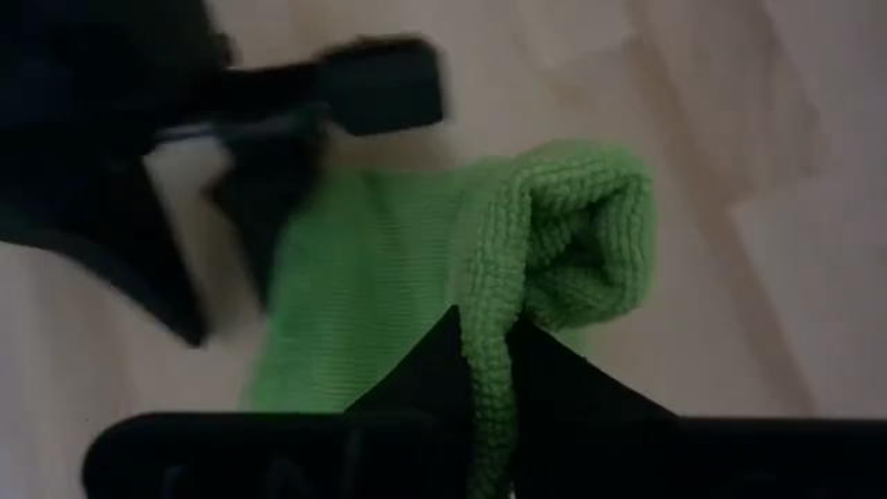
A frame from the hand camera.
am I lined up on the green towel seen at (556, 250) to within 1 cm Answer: no
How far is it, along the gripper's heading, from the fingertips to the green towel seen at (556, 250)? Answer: around 1.1 cm
